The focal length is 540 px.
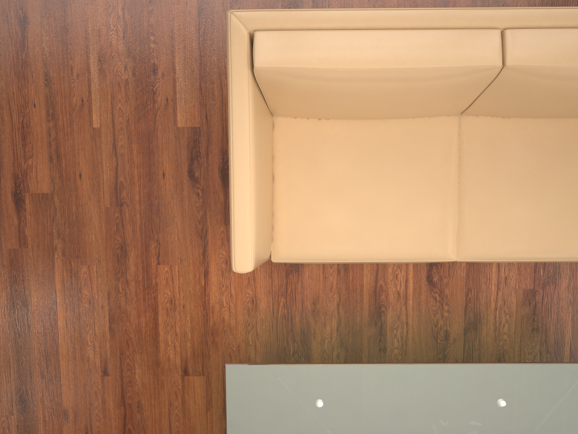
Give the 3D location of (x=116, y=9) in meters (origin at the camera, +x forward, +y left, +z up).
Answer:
(2.61, 0.80, 0.95)

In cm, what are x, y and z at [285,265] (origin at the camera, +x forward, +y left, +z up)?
(263, 2, -23)

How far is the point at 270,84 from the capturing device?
6.18 feet

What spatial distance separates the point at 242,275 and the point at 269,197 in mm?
620

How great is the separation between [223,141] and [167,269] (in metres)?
0.67

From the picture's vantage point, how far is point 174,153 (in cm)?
262

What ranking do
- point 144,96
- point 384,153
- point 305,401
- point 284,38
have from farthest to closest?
1. point 144,96
2. point 384,153
3. point 305,401
4. point 284,38

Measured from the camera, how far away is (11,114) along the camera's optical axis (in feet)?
8.59

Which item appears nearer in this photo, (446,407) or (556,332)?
(446,407)

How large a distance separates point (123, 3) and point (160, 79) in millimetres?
374

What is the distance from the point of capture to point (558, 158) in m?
2.21

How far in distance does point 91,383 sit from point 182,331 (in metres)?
0.53

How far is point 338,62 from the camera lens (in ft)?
5.85

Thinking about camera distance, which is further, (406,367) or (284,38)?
(406,367)

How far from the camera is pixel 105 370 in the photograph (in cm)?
263

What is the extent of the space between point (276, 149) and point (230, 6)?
829 millimetres

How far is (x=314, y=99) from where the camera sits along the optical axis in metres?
1.97

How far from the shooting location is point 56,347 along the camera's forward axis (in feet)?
8.63

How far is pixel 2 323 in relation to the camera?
103 inches

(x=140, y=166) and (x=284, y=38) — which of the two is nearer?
(x=284, y=38)

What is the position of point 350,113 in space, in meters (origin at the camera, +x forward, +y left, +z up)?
(2.10, -0.23, 0.39)

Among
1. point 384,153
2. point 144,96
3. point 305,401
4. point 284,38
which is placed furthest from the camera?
point 144,96

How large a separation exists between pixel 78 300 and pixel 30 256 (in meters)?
0.31
